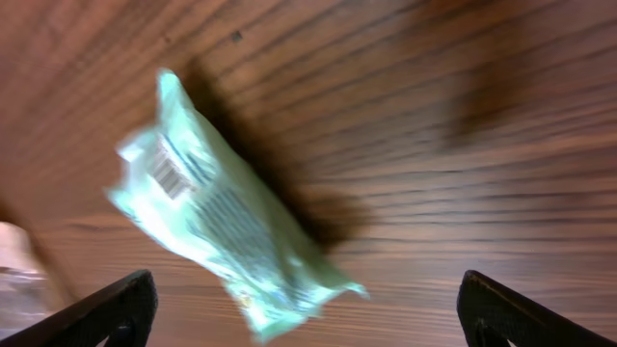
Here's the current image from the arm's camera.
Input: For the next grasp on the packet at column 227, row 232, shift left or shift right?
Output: left
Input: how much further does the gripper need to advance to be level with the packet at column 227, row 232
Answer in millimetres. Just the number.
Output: 32
